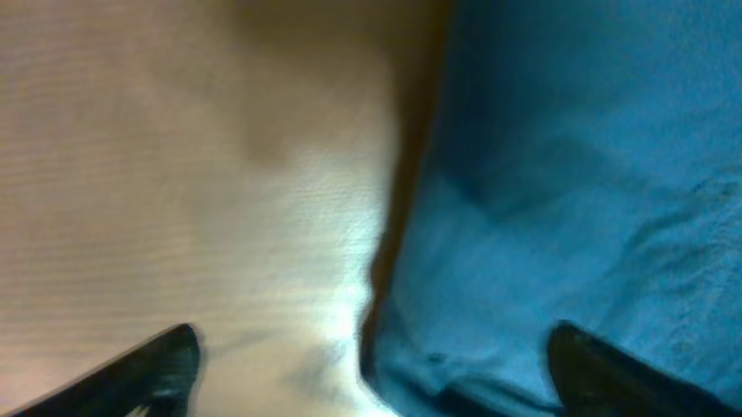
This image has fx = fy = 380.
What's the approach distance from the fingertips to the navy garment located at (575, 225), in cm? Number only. 8.5
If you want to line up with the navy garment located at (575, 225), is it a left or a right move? right
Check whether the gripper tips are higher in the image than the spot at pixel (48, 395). yes
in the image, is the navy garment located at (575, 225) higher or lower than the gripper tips higher
